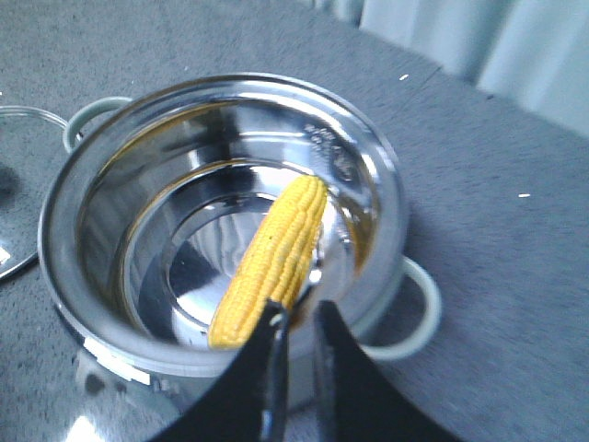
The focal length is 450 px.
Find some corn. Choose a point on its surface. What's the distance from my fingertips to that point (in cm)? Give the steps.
Where the fingertips would meet: pixel (300, 334), depth ≈ 11.7 cm
Corn: pixel (272, 269), depth ≈ 30.9 cm
Ahead = object depth - fingertip depth = 30.9 - 11.7 = 19.2 cm
Right of the fingertips ≈ -1.8 cm
Down from the fingertips ≈ 0.8 cm
Distance = √(ahead² + right² + down²) = √(19.2² + (-1.8)² + 0.8²) = 19.3 cm
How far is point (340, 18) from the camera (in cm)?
64.5
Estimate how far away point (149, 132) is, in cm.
35.0
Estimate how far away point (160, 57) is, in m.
0.602
